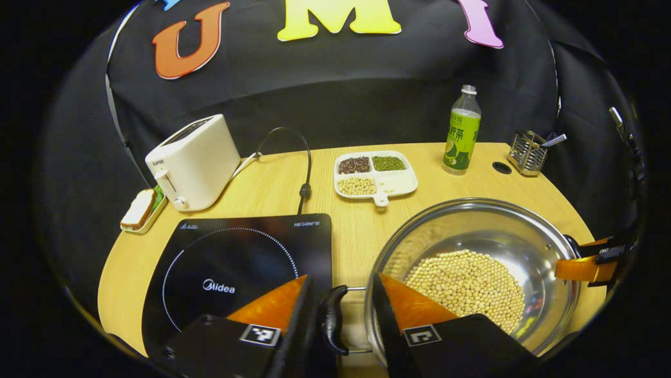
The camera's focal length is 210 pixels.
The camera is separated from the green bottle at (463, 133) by 30 centimeters.
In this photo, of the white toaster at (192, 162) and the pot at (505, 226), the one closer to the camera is the pot.
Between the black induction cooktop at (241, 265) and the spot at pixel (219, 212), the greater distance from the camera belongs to the spot at pixel (219, 212).
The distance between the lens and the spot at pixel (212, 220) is 26 centimeters.
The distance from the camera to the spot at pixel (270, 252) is 21 centimeters.
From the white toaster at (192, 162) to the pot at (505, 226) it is 49 centimeters.
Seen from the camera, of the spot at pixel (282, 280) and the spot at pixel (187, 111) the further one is the spot at pixel (187, 111).
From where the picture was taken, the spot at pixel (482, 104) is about 49 centimeters away.
